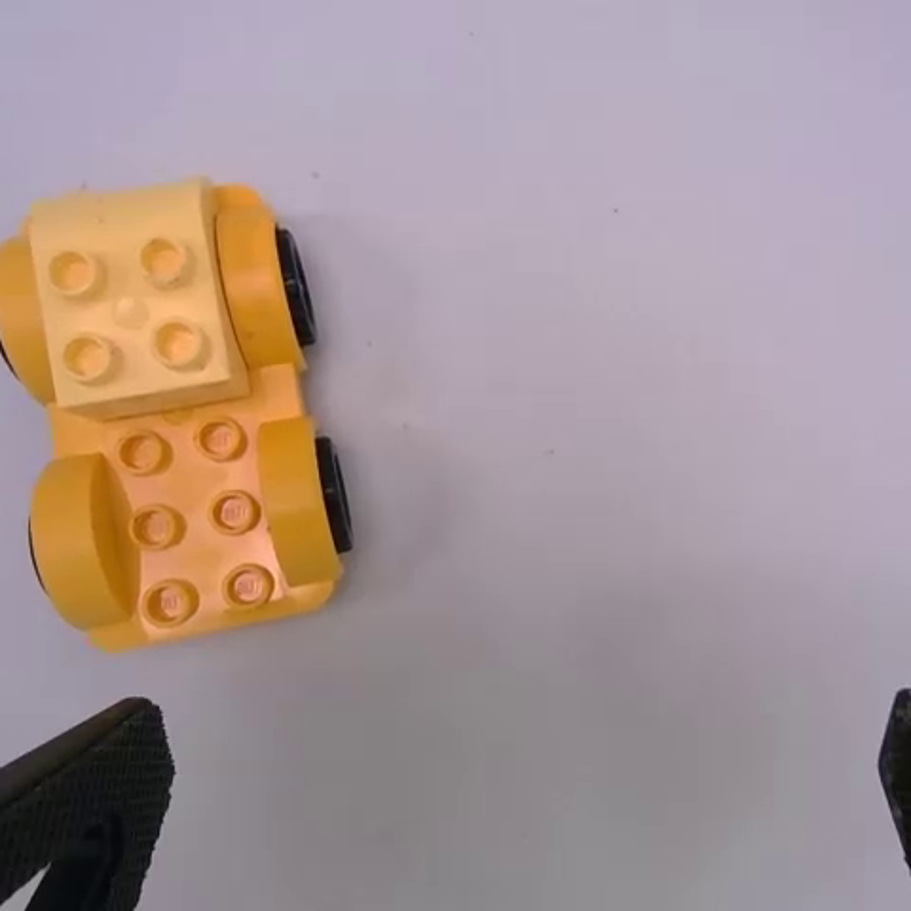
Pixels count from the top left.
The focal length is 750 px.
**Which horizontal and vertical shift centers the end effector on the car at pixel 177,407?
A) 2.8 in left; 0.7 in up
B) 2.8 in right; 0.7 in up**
A) 2.8 in left; 0.7 in up

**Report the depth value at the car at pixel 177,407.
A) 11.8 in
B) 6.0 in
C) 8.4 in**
B) 6.0 in

